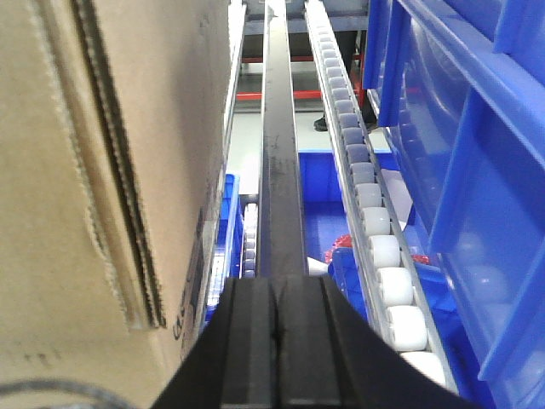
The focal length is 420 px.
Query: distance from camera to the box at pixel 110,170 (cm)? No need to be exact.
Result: 12 cm.
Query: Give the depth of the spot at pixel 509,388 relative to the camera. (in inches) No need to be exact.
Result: 9 in.
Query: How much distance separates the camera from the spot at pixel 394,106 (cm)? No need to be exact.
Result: 45 cm.
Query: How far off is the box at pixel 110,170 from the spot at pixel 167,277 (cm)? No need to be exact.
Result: 6 cm.
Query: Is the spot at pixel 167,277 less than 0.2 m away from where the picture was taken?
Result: Yes.
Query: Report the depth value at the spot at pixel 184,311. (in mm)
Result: 205 mm.
